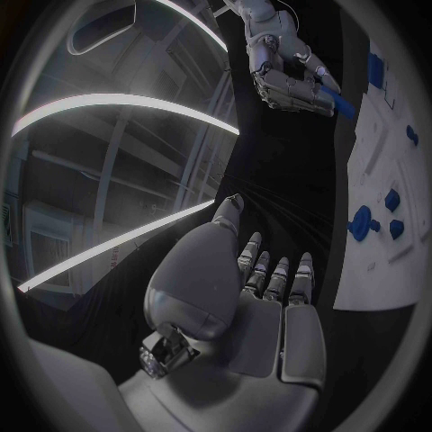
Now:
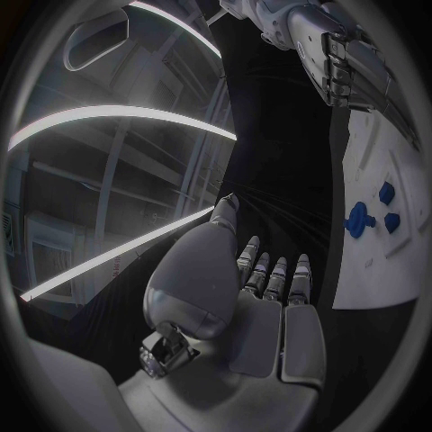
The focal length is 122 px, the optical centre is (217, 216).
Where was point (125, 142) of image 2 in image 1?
[126, 132]
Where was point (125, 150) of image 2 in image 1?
[126, 140]
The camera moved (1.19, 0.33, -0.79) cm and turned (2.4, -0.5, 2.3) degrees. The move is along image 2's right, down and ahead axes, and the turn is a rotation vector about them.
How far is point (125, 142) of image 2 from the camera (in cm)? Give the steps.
Same point in image 1: (126, 132)
Lens distortion: too large to triangulate
Depth ≈ 161.9 cm
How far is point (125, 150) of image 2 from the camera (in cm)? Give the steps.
Same point in image 1: (126, 140)
Lens distortion: too large to triangulate
Depth ≈ 166.6 cm
